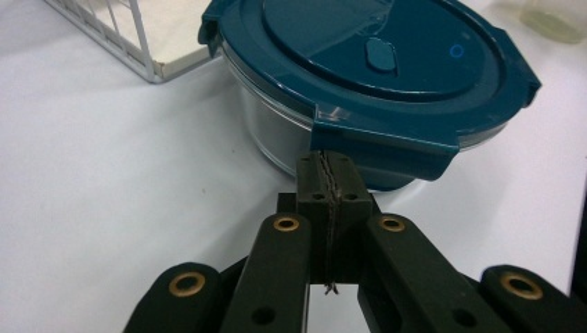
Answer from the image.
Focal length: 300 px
Q: Between the spot at pixel (492,42) and the spot at pixel (539,172), how far is it? Report lengths in m. No need to be exact.
A: 0.10m.
Q: Roughly how far is the spot at pixel (453,18) from the spot at pixel (328,113) in the actual scene? Report lengths in m. No need to be exact.
A: 0.12m.
Q: Is the spot at pixel (209,319) less than 0.1m out from the lens? Write 1 for yes and 0 for no.
A: 1
Q: Camera distance of the spot at pixel (453,18)? Report lengths in m. No need to be exact.
A: 0.16m.
Q: What is the depth value of the spot at pixel (328,113)? Report lengths in m. No need to be exact.
A: 0.10m.
Q: How far back from the lens is the spot at pixel (489,260)? Report lengths in m. No need to be exact.
A: 0.15m.
Q: Seen from the camera, which is farther off, the spot at pixel (539,172) or the spot at pixel (492,42)?
A: The spot at pixel (539,172).
Q: How far apart are the spot at pixel (209,319) and the spot at pixel (93,110) in real space, point to point? Report lengths in m. No need to be exact.
A: 0.17m.
